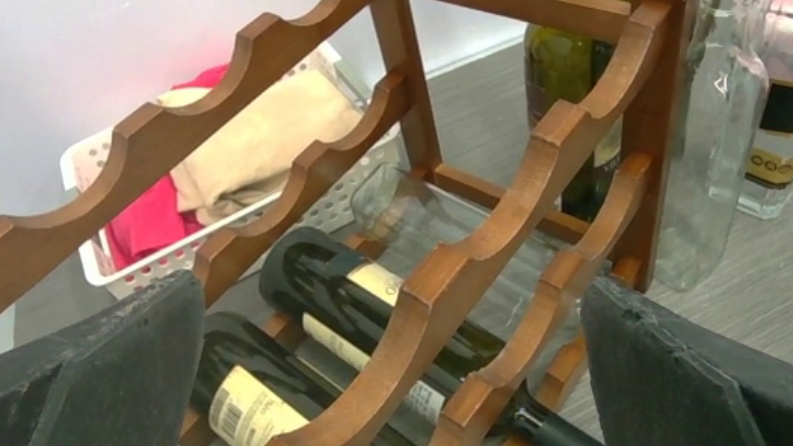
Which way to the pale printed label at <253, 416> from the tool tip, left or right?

I'd say left.

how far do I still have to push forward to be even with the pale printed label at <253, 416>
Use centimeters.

I'd say 8.5 cm.

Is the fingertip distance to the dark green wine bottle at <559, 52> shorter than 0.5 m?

yes

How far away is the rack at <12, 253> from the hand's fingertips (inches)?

Close to 10.1 in.

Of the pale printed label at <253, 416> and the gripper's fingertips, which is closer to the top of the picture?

The gripper's fingertips are closer to the top edge than the pale printed label at <253, 416>.

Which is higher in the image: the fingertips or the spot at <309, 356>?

The fingertips are higher in the image.

